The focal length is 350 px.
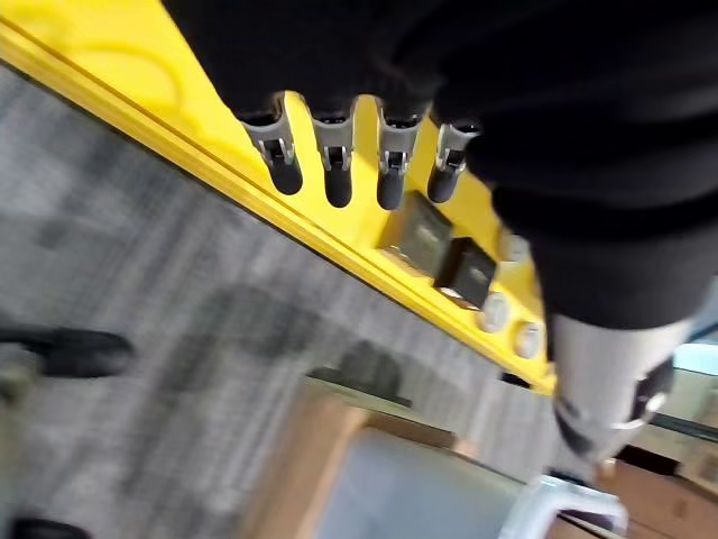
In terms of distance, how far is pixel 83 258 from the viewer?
1.629 feet

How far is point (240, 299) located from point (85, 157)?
11.66 inches

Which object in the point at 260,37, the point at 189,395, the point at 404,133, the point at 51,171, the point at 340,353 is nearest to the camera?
the point at 260,37

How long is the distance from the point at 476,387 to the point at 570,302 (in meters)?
1.044

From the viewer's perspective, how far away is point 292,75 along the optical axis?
0.076 m

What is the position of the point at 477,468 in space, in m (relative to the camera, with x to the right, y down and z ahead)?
(0.159, 0.255, 0.500)

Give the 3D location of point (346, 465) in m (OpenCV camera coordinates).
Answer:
(-0.035, 0.308, 0.615)

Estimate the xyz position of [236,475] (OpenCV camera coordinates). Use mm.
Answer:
(-233, 333, 630)

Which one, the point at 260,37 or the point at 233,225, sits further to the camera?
the point at 233,225

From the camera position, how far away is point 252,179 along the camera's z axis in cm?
43.2

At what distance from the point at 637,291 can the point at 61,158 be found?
0.650 m

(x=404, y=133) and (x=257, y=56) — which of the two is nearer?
(x=257, y=56)

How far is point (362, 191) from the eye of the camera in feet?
1.695

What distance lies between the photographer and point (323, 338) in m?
0.726

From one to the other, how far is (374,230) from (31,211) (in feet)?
1.514

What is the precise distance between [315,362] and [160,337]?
283 millimetres

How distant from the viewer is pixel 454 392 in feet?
3.205

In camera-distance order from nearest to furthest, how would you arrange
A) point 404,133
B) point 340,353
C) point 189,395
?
1. point 404,133
2. point 189,395
3. point 340,353

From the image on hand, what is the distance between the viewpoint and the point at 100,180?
19.90 inches

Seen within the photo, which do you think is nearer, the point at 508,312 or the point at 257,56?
the point at 257,56

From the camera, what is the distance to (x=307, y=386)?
707 millimetres

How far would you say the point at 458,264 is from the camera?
0.593 m

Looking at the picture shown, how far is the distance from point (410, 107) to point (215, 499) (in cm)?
72.5
